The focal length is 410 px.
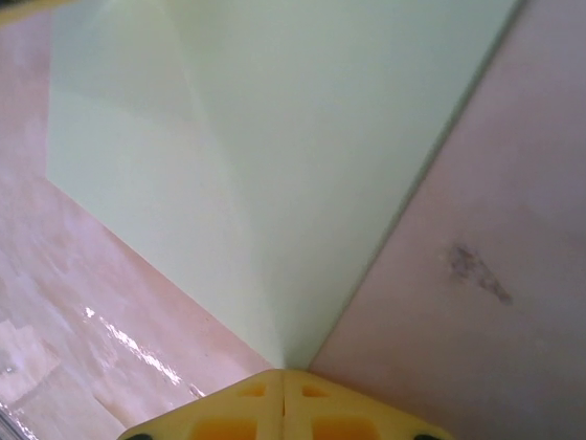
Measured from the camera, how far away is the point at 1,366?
7.90 inches

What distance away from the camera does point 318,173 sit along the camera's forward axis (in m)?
0.074

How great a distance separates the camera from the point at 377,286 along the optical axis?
7.4 cm

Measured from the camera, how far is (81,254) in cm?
12.5

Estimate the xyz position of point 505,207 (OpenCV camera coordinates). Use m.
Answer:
(0.030, -0.002, 0.059)

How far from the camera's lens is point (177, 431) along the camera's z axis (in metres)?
0.063

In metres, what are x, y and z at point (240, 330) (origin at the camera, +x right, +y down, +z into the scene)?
(-0.012, 0.026, 0.096)

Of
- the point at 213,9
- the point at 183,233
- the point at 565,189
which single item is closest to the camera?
the point at 565,189

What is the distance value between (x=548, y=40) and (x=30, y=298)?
17.8 centimetres

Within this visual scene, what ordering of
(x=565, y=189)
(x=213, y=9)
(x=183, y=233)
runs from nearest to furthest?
(x=565, y=189) < (x=213, y=9) < (x=183, y=233)

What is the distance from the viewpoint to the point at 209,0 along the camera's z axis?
7.5 centimetres

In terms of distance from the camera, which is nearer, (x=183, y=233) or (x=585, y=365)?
(x=585, y=365)

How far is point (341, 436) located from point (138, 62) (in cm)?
8.5

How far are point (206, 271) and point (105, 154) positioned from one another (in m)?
0.041

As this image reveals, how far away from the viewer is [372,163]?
2.68 inches

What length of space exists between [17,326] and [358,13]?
187 mm

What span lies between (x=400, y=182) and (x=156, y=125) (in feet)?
0.183

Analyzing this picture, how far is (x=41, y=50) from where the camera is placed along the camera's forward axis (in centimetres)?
10.6

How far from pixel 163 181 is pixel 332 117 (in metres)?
0.046

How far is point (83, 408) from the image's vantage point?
161 mm

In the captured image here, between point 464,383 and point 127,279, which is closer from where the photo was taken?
point 464,383

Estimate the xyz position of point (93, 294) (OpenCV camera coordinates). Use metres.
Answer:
(-0.064, 0.024, 0.129)
